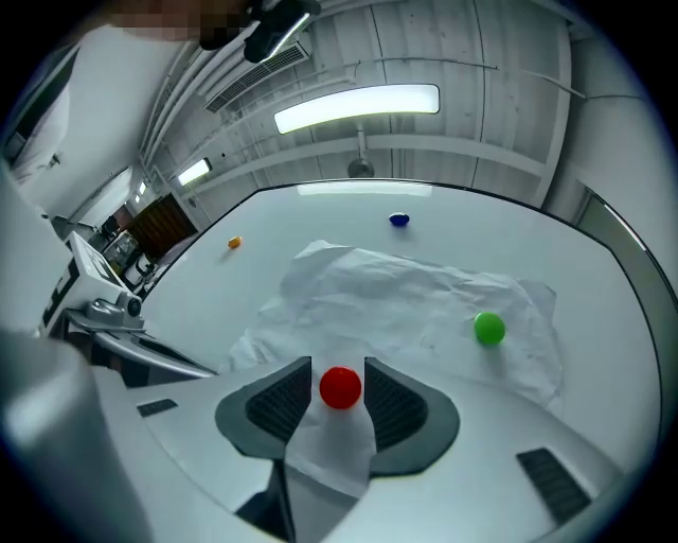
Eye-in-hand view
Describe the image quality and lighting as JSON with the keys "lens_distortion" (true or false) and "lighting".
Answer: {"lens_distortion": true, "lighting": "bright indoor light from ceiling fixtures"}
Which is closer to where the photo was taken from, the spot at pixel (279, 198) or the blue magnet @ (399, 220)?
Answer: The blue magnet @ (399, 220).
Which is further off, the spot at pixel (369, 392) or the spot at pixel (425, 164)?
Answer: The spot at pixel (425, 164).
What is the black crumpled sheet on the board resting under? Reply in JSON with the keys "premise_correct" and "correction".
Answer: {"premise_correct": false, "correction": "The crumpled sheet is white, not black."}
The spot at pixel (290, 161) is how far from the camera?
Answer: 1456 mm.
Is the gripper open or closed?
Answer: The gripper's jaws are open, with a gap between them.
